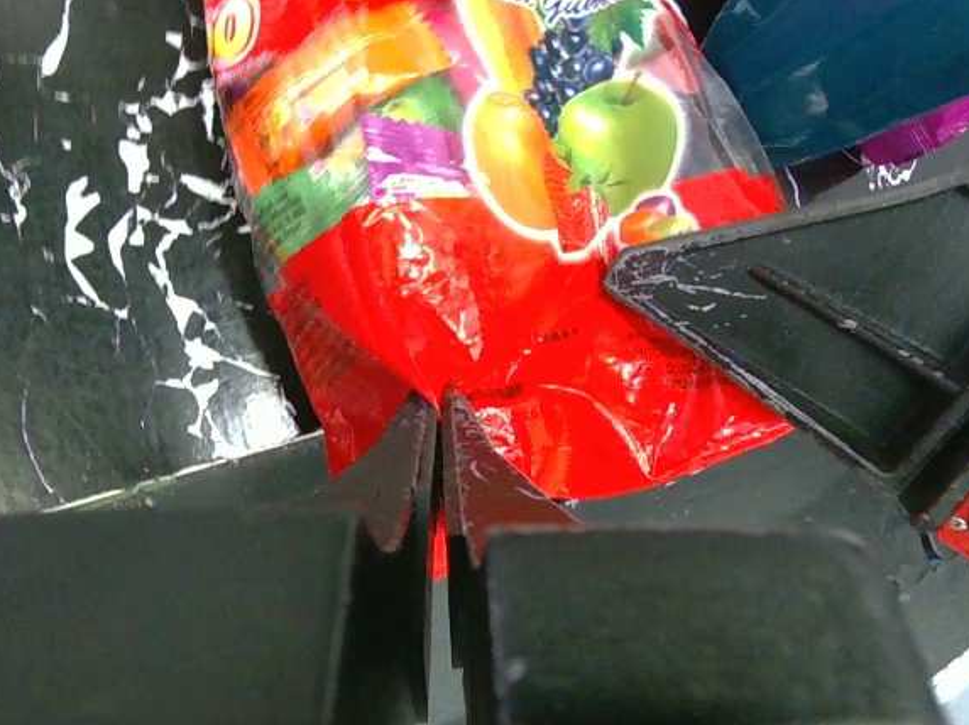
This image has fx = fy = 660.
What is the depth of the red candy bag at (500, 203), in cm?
16.0
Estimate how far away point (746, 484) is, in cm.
24.4
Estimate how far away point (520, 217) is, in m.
0.15
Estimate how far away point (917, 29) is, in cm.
18.7
